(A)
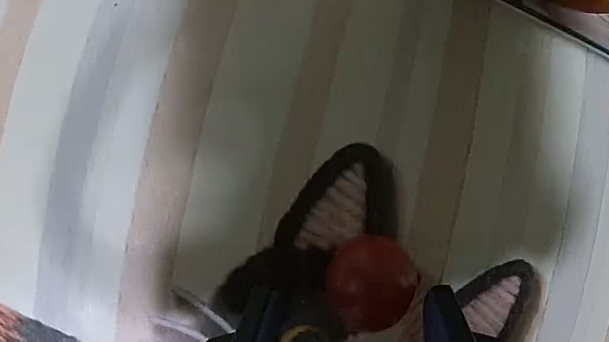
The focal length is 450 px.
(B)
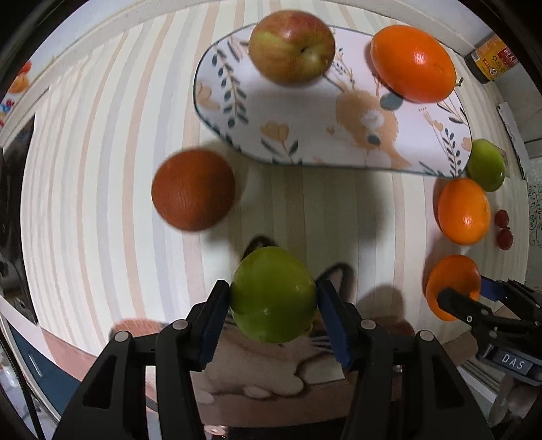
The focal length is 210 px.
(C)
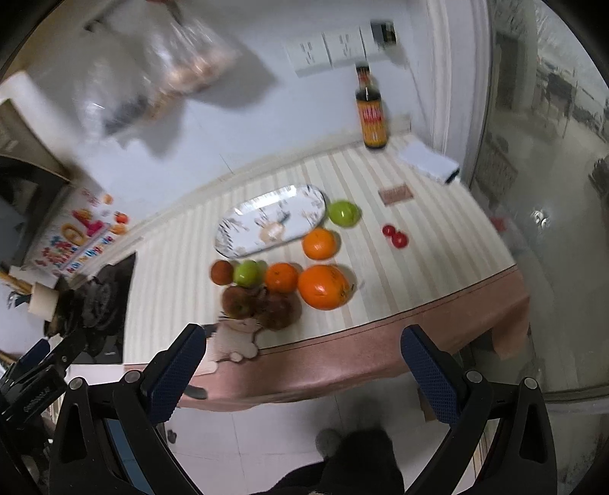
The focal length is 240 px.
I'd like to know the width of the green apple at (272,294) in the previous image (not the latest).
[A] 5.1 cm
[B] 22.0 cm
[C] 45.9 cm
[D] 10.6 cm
[A]
